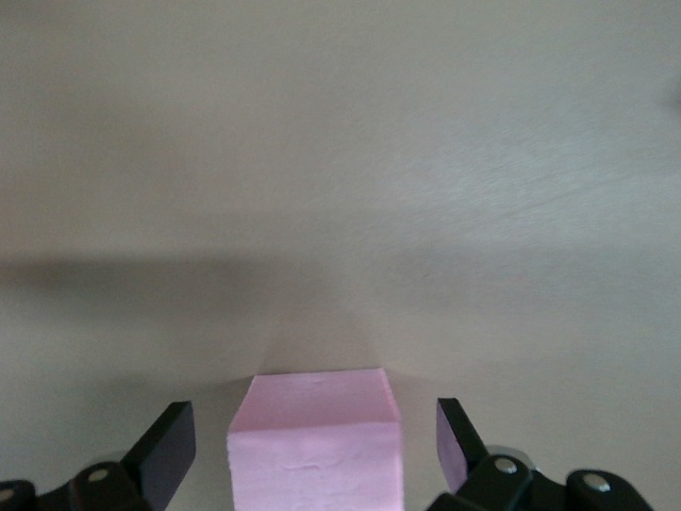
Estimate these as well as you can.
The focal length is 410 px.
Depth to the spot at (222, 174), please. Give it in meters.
0.197 m.
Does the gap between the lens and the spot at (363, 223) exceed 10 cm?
Yes.
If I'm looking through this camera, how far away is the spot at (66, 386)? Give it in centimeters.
20.2 cm.
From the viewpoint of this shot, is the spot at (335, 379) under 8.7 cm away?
No.
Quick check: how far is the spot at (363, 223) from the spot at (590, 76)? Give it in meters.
0.131 m.
